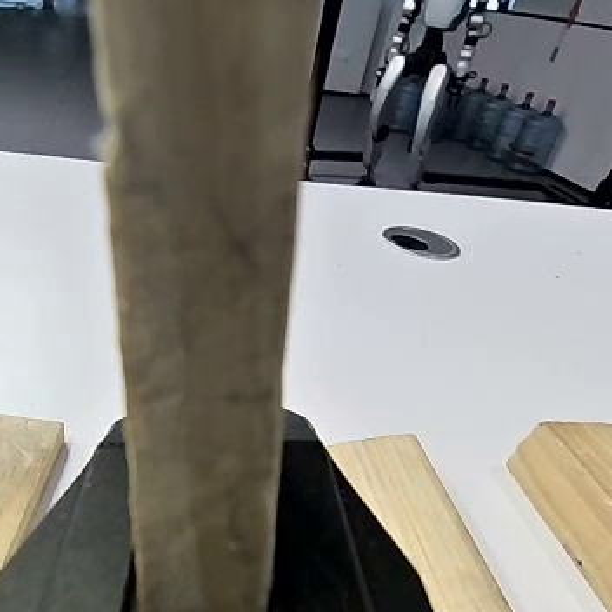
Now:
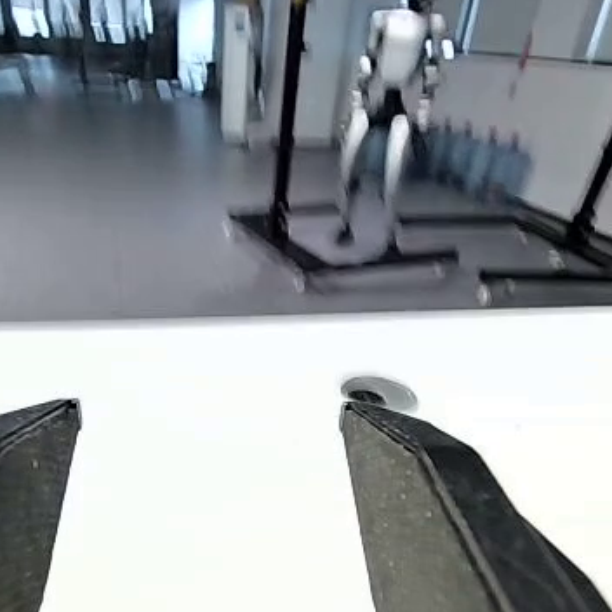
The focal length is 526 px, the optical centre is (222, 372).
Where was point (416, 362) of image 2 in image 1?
[460, 226]
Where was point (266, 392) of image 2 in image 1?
[311, 231]
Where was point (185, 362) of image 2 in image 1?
hidden
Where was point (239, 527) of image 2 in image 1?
hidden
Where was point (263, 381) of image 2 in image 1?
[308, 224]
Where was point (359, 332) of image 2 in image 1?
[402, 201]
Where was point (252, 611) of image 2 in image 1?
[304, 368]
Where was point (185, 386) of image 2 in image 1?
hidden
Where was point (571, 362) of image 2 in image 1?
out of view
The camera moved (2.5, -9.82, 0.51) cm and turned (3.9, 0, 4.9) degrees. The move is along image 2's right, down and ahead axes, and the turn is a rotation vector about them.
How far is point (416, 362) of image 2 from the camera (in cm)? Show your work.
Same point in image 1: (460, 226)
Lens distortion: small
Without the rotation = (460, 226) rotated by (-3.9, 0, -4.9) degrees = (444, 245)
Parallax in y = 245 - 362 = -117 px
Pixels from centre = 245 - 372 = -127 px
Depth = (focal length · move down - pixels from centre · move ahead) / parallax = (526 · (-9.82) - (-127) · 0.51) / (-117) = (-5165.32 - (-64.77)) / (-117) = -5100.55 / (-117) = 43.6 cm
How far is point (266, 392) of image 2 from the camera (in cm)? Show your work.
Same point in image 1: (311, 231)
Lens distortion: small
Without the rotation = (311, 231) rotated by (-3.9, 0, -4.9) degrees = (299, 262)
Parallax in y = 262 - 392 = -130 px
Pixels from centre = 262 - 372 = -110 px
Depth = (focal length · move down - pixels from centre · move ahead) / parallax = (526 · (-9.82) - (-110) · 0.51) / (-130) = (-5165.32 - (-56.1)) / (-130) = -5109.22 / (-130) = 39.3 cm
